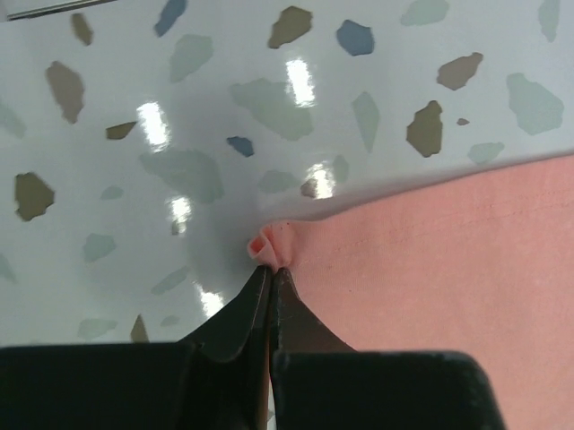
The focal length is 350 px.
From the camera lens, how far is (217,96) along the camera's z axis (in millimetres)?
134

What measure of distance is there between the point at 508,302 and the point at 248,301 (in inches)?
5.58

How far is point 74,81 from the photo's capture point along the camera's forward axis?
0.415 ft

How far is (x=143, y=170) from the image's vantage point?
0.453ft

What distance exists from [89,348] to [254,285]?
0.283 ft

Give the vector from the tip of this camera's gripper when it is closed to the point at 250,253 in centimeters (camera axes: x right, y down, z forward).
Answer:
(-1.0, -0.9, 0.3)

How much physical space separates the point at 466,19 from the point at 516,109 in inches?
1.75

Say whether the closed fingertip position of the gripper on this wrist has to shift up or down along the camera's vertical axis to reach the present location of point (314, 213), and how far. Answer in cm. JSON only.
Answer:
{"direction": "up", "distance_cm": 2.6}

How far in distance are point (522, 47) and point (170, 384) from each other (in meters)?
0.177

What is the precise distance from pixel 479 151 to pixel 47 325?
0.670ft

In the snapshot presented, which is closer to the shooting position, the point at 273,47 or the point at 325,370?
the point at 325,370

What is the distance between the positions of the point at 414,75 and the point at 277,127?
60mm

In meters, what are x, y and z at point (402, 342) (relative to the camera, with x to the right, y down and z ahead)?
(0.054, 0.062, 0.173)

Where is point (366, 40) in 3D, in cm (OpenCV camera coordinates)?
(2.9, -6.9, 13.6)

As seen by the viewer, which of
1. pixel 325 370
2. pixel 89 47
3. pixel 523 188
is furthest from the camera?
pixel 523 188

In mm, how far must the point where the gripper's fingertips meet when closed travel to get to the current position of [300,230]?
23

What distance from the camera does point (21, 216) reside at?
0.137 m

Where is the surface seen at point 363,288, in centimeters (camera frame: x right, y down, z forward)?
(3.3, 3.3, 16.2)

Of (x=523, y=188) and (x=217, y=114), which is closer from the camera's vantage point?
(x=217, y=114)

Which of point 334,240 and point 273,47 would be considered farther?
point 334,240

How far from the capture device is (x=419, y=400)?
3.1 cm

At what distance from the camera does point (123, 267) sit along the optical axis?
148 millimetres

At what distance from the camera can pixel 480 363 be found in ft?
0.600

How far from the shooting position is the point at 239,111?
0.449 feet

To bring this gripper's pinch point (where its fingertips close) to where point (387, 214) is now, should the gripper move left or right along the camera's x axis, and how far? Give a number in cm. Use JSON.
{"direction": "right", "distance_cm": 5.0}

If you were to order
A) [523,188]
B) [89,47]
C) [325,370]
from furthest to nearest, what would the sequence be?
1. [523,188]
2. [89,47]
3. [325,370]

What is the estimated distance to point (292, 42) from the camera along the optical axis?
132mm
